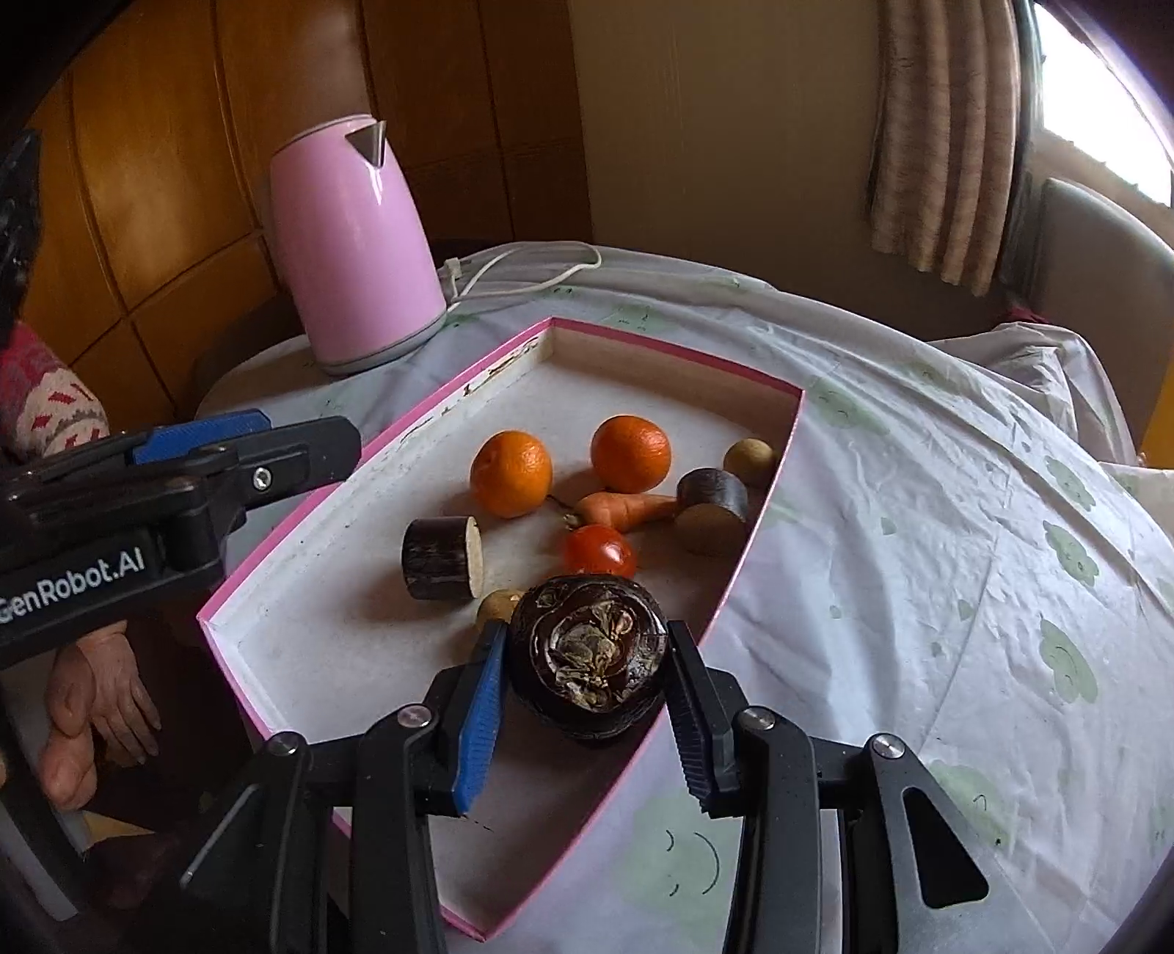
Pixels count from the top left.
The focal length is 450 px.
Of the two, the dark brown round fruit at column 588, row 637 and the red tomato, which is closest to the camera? dark brown round fruit
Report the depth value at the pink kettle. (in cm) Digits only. 29.3
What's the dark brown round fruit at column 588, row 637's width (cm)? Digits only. 3.8
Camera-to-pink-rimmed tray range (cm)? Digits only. 17.6
